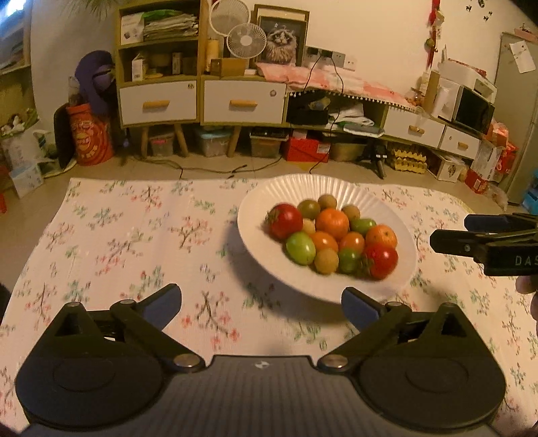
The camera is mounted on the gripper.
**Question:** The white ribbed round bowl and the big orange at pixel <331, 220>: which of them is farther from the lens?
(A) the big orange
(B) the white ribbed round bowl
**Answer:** (B) the white ribbed round bowl

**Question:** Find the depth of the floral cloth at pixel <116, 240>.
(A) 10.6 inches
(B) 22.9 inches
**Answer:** (A) 10.6 inches

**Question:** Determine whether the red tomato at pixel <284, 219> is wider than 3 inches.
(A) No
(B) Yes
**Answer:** (A) No

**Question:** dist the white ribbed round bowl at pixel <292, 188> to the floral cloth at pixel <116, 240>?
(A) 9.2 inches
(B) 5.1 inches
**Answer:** (A) 9.2 inches

